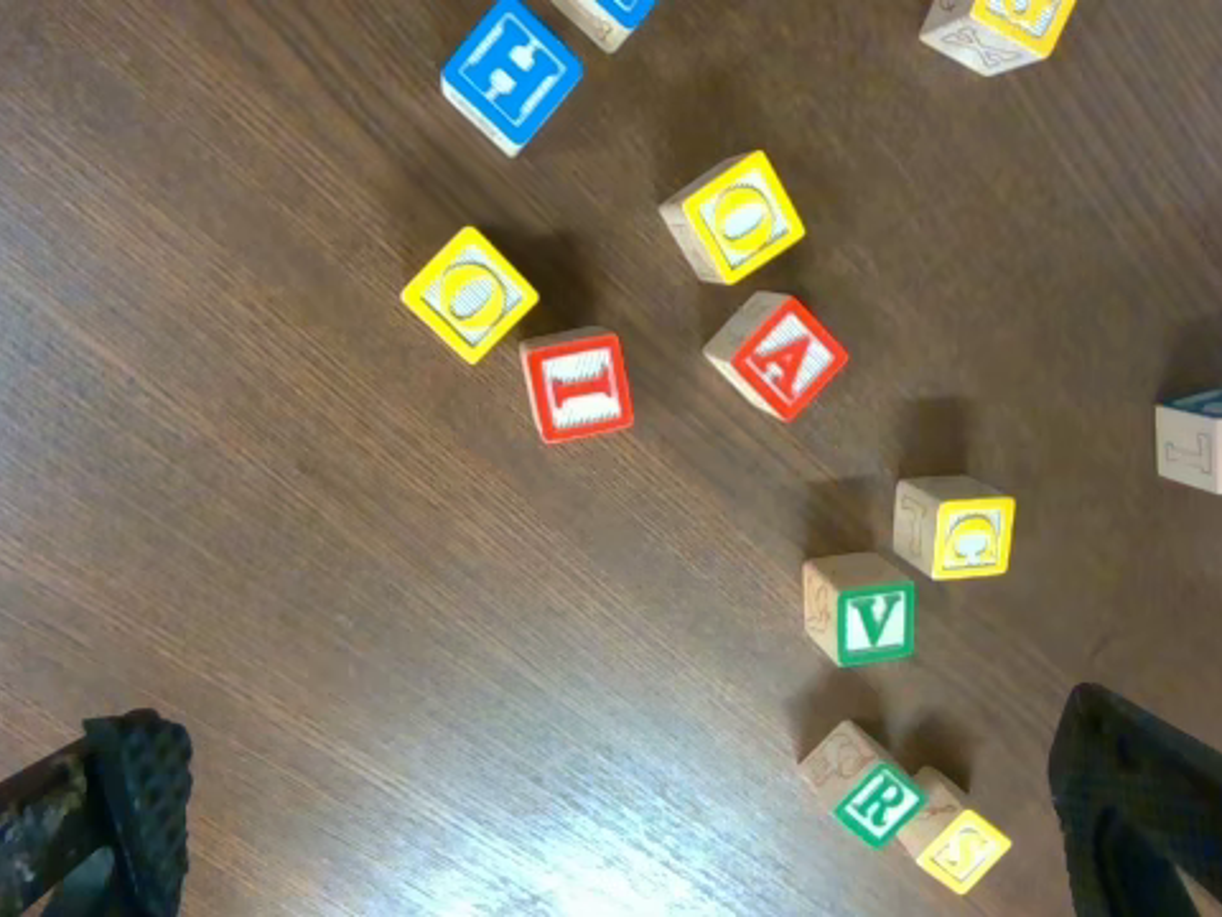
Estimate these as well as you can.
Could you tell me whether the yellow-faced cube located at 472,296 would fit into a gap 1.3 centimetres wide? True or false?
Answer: false
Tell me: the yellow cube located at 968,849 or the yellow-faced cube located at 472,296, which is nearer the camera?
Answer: the yellow-faced cube
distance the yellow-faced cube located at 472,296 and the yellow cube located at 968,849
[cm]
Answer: roughly 29.0 centimetres
